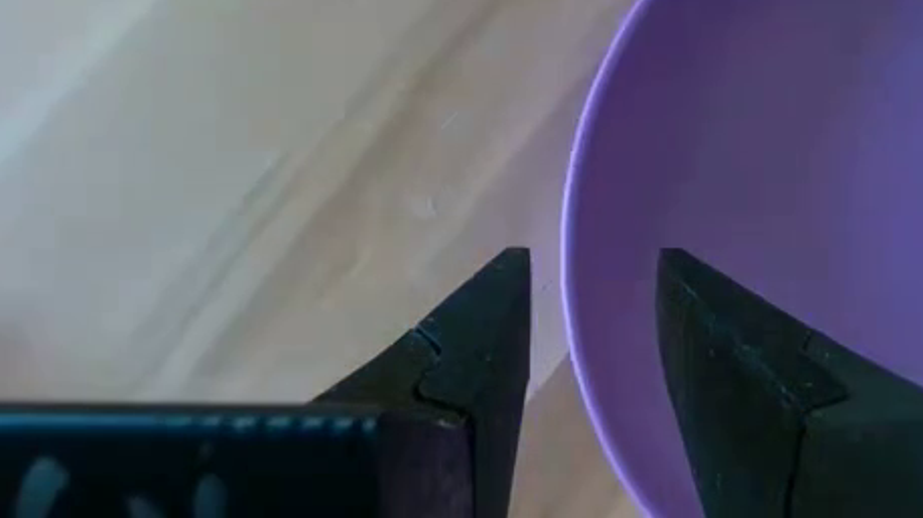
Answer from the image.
In which direction and by how much should the end effector translate sideways to align with the purple plate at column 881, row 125 (mm)? Reply in plain English.

The lateral shift required before the jaws line up with the purple plate is 83 millimeters right.

In the wrist camera's image, what's the vertical gap between the purple plate and the gripper's pointing direction (mm)? Reply in plain English.

Seen from the wrist camera, the purple plate sits off the gripper axis vertically, at 4 millimeters up.

